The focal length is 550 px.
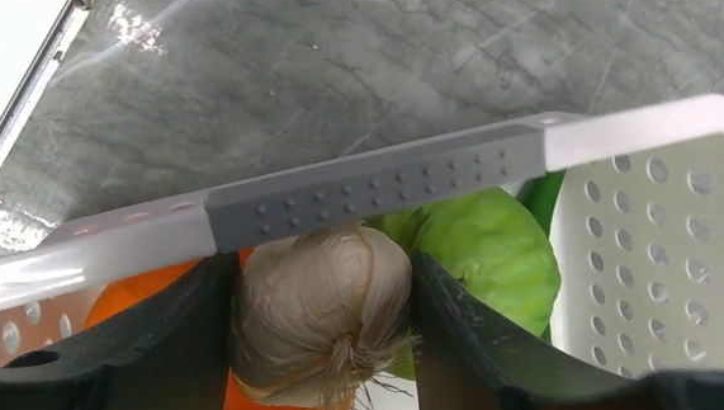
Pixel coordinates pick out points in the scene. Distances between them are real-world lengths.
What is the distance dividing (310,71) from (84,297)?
0.103 meters

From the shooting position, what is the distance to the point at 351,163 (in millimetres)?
134

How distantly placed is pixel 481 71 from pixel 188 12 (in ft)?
0.358

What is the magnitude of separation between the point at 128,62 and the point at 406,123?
10.0cm

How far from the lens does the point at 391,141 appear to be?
0.685ft

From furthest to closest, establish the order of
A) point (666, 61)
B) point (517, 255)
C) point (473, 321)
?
point (666, 61)
point (517, 255)
point (473, 321)

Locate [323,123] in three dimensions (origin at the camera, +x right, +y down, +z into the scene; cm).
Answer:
(-1.4, -3.0, 20.0)

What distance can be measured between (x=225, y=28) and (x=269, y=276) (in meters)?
0.100

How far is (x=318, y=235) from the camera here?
0.409 feet

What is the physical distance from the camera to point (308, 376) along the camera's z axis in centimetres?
12.2

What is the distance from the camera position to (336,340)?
0.392ft

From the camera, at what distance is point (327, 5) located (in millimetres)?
189

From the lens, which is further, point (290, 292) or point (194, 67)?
point (194, 67)

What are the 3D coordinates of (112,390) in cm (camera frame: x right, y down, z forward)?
(-2.8, 2.1, 6.0)

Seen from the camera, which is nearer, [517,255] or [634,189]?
[517,255]

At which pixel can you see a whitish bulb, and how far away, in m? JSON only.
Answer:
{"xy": [321, 309], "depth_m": 0.118}

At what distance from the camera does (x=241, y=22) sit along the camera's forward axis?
0.183 metres

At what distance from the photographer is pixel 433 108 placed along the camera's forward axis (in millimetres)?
210
